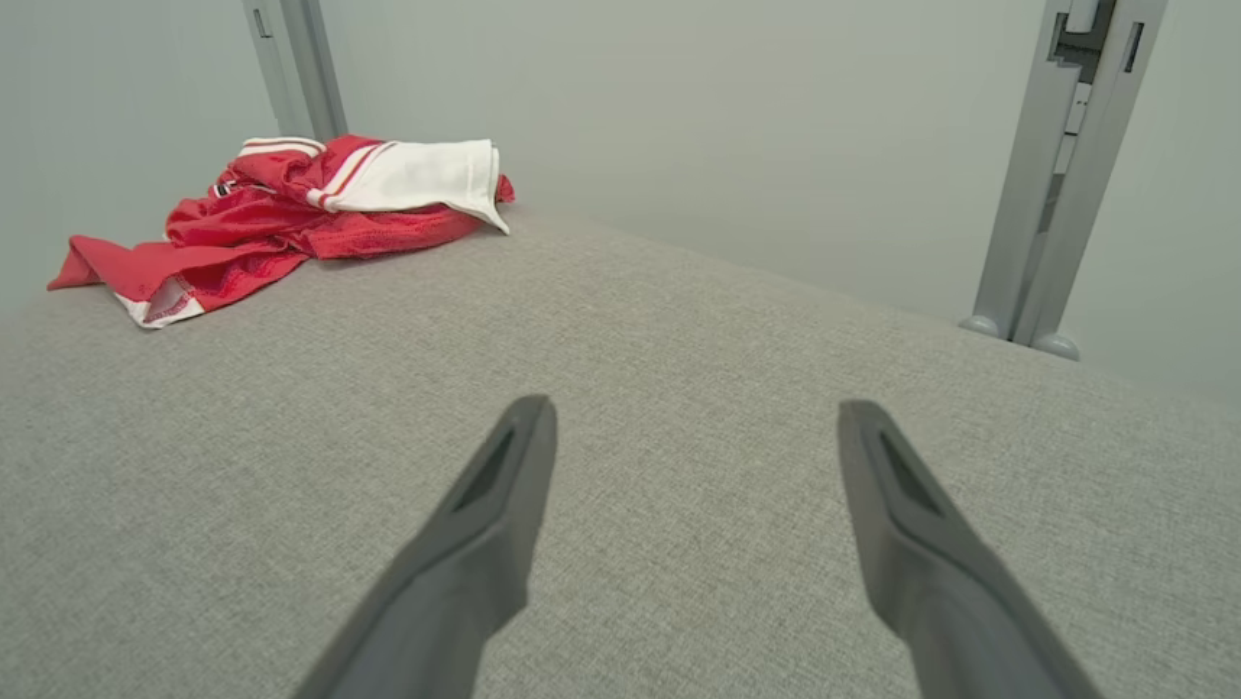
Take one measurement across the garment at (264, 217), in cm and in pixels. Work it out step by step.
Physical size ≈ 30.7 cm
Endpoints: (57, 275), (496, 154)
Apparent size = √((496 - 57)² + (275 - 154)²) = 455 px
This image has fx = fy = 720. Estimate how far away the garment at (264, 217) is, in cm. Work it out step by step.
Distance = focal length · physical size / apparent size = 720 · 30.7 / 455 = 48.6 cm
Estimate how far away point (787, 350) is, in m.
0.361
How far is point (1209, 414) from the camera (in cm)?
33.4
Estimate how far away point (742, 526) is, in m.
0.257
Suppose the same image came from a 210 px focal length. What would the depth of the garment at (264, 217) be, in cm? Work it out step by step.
Distance = focal length · physical size / apparent size = 210 · 30.7 / 455 = 14.2 cm
